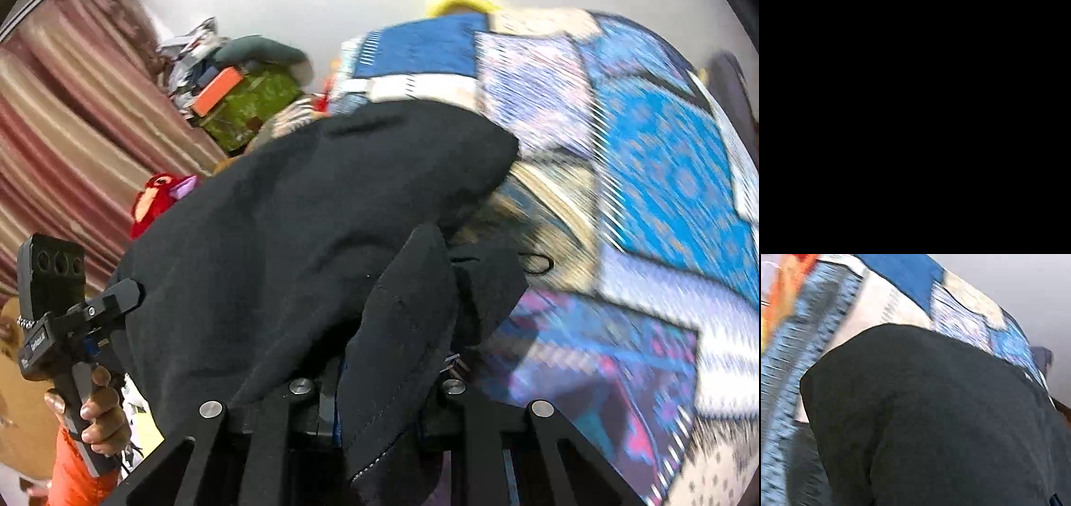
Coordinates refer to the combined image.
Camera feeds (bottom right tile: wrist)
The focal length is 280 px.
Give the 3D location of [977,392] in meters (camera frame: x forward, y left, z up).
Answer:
(0.139, -0.031, -0.006)

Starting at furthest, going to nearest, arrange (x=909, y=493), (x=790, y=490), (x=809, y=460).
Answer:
(x=809, y=460) > (x=790, y=490) > (x=909, y=493)

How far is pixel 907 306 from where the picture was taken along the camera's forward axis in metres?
0.47

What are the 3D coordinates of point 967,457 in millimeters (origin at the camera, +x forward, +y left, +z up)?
(109, -21, -32)

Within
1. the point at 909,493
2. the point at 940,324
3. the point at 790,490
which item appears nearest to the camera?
the point at 909,493

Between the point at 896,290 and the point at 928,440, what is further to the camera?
the point at 896,290

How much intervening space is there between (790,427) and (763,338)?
0.12 metres

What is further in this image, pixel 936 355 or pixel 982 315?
pixel 982 315

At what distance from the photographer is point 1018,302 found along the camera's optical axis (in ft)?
4.67

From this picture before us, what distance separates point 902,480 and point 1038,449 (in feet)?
0.22

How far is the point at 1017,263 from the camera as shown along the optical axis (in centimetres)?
125.2

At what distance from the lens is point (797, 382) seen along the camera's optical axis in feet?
1.13

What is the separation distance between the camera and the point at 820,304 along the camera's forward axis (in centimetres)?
37.2

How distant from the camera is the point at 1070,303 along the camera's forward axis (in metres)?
1.40

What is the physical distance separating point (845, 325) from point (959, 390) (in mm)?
296

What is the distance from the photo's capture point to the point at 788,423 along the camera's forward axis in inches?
11.81

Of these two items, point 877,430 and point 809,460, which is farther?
point 809,460

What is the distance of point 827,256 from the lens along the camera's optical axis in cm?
38.1

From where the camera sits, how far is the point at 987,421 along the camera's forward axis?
12.4cm

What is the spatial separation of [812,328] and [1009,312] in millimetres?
1312

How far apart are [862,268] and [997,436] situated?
14.83 inches

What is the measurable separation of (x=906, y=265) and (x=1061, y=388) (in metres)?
1.84

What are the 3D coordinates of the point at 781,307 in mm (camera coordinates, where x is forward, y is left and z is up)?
(344, 188, 106)
